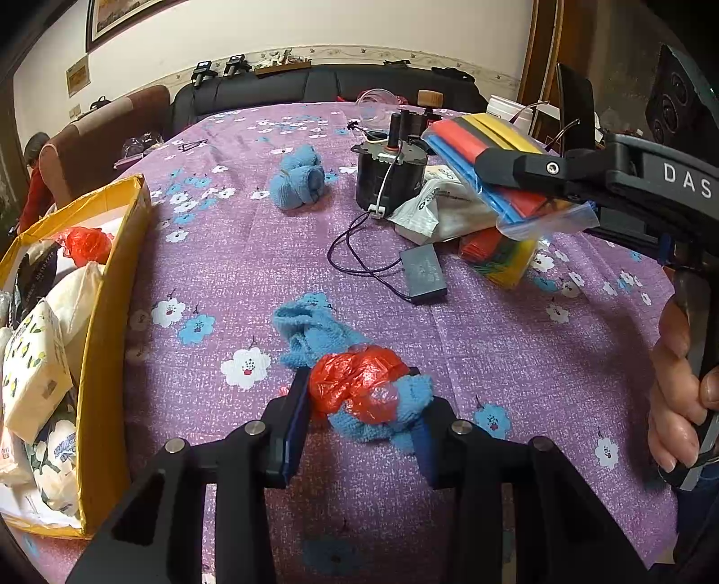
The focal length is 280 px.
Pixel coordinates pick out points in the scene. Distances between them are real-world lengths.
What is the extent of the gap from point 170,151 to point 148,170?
84 mm

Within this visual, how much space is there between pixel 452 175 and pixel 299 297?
0.21 m

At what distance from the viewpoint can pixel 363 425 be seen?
97 millimetres

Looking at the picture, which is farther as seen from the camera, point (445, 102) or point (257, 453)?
point (445, 102)

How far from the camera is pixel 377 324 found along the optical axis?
0.15 m

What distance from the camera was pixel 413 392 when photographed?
92mm

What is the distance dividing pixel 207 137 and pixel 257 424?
0.53 metres

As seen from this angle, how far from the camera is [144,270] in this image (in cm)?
16.8

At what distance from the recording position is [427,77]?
1.13 meters

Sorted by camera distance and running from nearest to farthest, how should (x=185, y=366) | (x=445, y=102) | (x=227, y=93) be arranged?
(x=185, y=366)
(x=227, y=93)
(x=445, y=102)

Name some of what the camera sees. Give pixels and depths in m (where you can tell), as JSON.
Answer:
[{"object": "red bag", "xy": [355, 387], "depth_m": 0.097}, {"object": "yellow box", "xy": [104, 342]}]

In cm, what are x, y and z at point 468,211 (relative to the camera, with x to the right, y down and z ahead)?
(7.9, -6.5, 18.2)

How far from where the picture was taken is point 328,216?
0.22 m

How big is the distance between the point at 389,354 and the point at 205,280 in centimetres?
13.4

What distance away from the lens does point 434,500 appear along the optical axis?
9.2 centimetres

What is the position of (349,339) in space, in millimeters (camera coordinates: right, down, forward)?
(-4, 16, 119)

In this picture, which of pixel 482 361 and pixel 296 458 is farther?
pixel 482 361

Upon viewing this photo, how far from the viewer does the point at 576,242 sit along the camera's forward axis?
23.8cm
